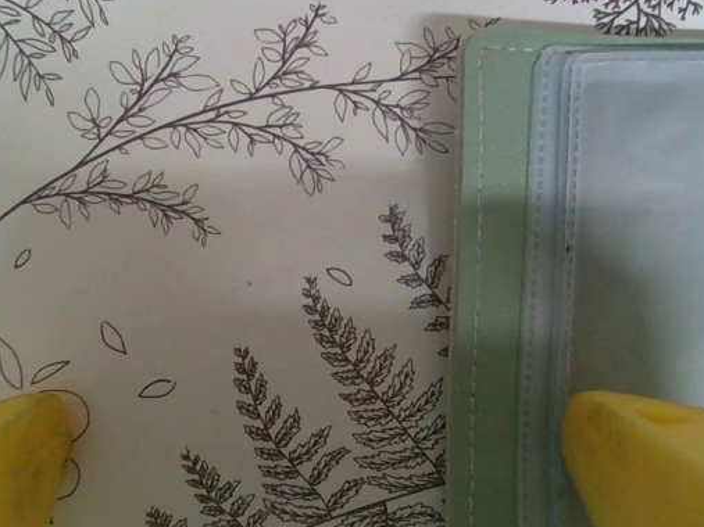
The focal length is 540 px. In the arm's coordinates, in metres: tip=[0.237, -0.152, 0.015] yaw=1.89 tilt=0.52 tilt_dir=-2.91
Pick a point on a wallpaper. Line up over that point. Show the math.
Wallpaper: pixel (168, 111)
Going straight down, the gripper lands at: (334, 406)
Gap right in the picture ≈ -0.029 m
Gap up in the picture ≈ 0.055 m
Picture right, in the arm's axes = (cos(yaw), sin(yaw)) = (cos(1.89), sin(1.89)) = (-0.314, 0.949)
Picture up, in the arm's axes = (-sin(yaw), cos(yaw)) = (-0.949, -0.314)
Move = gap right × picture right + gap up × picture up = -0.029 × (-0.314, 0.949) + 0.055 × (-0.949, -0.314) = (-0.043, -0.045) m
New position = tip + move = (0.237, -0.152) + (-0.043, -0.045) = (0.194, -0.197) m
Length of the move = √((-0.043)² + (-0.045)²) = 0.062 m
Lined up already (within 0.02 m)? 0.062 ≥ 0.02, so no
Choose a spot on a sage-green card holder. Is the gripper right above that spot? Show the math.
Sage-green card holder: pixel (613, 217)
Going straight down, the gripper lands at: (334, 406)
Gap right in the picture ≈ 0.047 m
Gap up in the picture ≈ 0.033 m
Picture right, in the arm's axes = (cos(yaw), sin(yaw)) = (cos(1.89), sin(1.89)) = (-0.314, 0.949)
Picture up, in the arm's axes = (-sin(yaw), cos(yaw)) = (-0.949, -0.314)
Move = gap right × picture right + gap up × picture up = 0.047 × (-0.314, 0.949) + 0.033 × (-0.949, -0.314) = (-0.046, 0.034) m
New position = tip + move = (0.237, -0.152) + (-0.046, 0.034) = (0.191, -0.118) m
Length of the move = √((-0.046)² + 0.034²) = 0.057 m
Lined up (within 0.02 m)? 0.057 ≥ 0.02, so no
